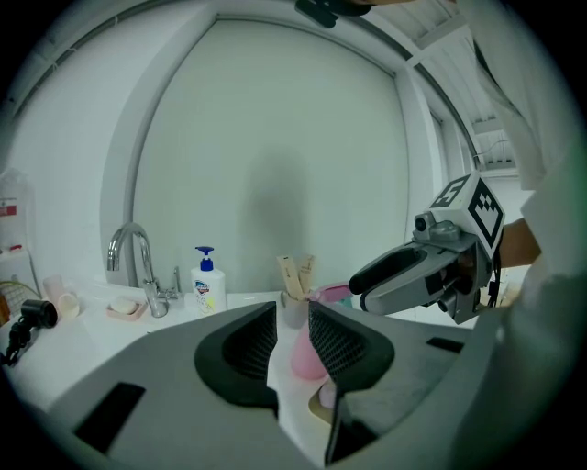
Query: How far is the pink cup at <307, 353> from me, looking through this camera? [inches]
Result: 7.8 inches
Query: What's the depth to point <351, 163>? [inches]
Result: 25.2 inches
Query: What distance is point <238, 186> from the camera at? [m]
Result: 0.499 metres
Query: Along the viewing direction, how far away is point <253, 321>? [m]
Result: 0.078 metres
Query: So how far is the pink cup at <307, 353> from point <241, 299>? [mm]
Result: 273 millimetres
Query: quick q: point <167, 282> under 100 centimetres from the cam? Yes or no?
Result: yes
